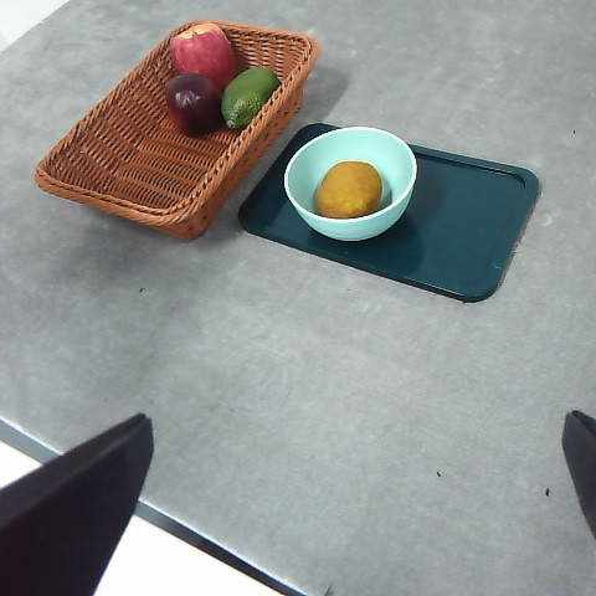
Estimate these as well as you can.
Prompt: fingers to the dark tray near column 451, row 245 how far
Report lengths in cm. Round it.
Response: ~41 cm

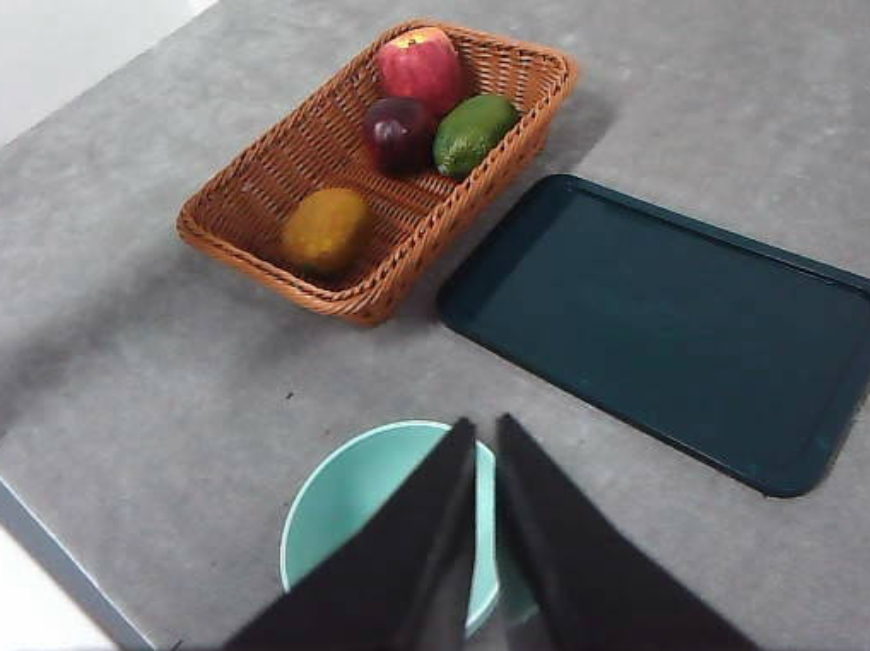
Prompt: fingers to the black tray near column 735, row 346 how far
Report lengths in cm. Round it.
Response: ~39 cm

